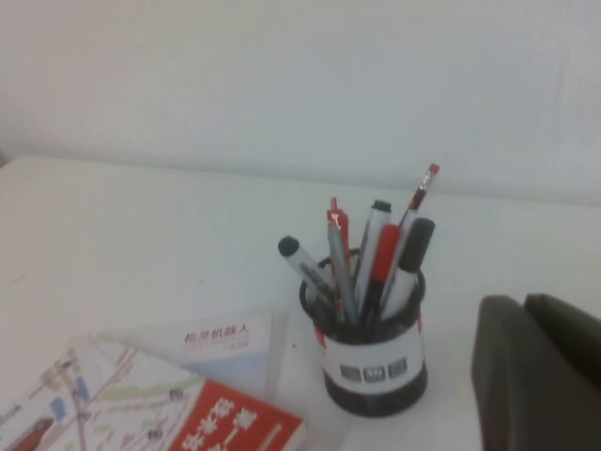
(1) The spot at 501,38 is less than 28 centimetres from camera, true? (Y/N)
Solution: N.
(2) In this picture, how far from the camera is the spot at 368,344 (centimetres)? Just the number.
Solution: 40.4
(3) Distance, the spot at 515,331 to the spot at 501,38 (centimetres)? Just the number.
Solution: 52.6
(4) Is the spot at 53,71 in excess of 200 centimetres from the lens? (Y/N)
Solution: N.
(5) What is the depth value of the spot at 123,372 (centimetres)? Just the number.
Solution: 51.8
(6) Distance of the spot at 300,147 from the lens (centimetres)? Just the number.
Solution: 74.0
